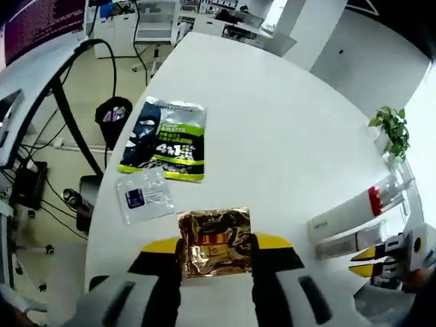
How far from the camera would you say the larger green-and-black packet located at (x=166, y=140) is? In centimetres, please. ~23.0 centimetres.
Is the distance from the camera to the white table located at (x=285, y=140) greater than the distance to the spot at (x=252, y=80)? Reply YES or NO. NO.
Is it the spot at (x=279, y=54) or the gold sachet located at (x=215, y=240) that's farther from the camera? The spot at (x=279, y=54).
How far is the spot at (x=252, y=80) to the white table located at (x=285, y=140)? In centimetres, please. ~24.4 centimetres.
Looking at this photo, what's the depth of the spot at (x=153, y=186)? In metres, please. ~0.189 metres.
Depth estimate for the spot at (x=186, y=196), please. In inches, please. ~7.8 inches.
